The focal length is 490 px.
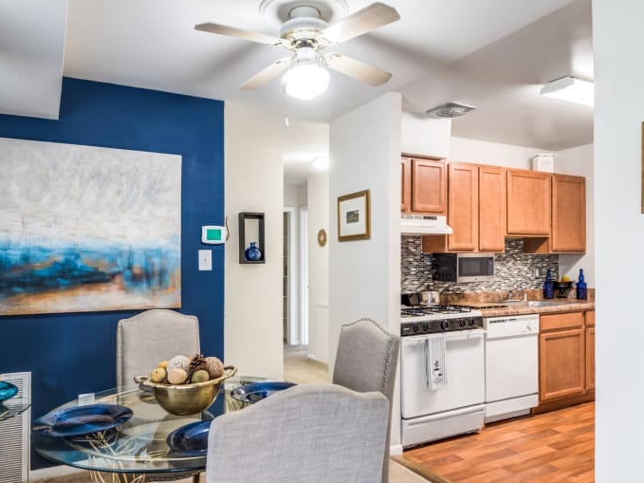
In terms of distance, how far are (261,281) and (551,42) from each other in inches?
106

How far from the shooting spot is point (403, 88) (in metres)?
3.45

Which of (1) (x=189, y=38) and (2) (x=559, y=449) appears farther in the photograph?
(2) (x=559, y=449)

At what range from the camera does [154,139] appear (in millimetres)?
3455

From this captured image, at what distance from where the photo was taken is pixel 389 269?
134 inches

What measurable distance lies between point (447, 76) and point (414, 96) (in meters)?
0.38

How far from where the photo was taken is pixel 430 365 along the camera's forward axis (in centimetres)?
362

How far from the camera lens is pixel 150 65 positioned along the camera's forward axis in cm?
300

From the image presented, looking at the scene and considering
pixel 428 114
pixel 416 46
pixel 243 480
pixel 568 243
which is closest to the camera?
pixel 243 480

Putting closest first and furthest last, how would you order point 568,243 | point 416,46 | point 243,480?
point 243,480 < point 416,46 < point 568,243

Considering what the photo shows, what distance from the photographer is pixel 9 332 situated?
2.94m

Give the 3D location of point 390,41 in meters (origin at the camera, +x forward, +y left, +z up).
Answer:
(2.70, -0.36, 1.07)

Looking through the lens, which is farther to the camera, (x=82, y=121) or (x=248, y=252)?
(x=248, y=252)

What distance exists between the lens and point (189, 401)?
1.81m

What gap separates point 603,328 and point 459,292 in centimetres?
279

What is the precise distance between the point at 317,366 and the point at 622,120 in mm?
4785

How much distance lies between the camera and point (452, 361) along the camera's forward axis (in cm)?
380

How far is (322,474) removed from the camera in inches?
46.2

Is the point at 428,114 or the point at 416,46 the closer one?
the point at 416,46

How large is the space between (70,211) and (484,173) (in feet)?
11.3

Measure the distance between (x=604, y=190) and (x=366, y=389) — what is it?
4.40ft

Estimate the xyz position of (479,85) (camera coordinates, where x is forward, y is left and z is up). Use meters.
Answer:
(3.50, -1.09, 1.07)

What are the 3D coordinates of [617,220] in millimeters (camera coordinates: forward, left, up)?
(2082, -1237, 84)
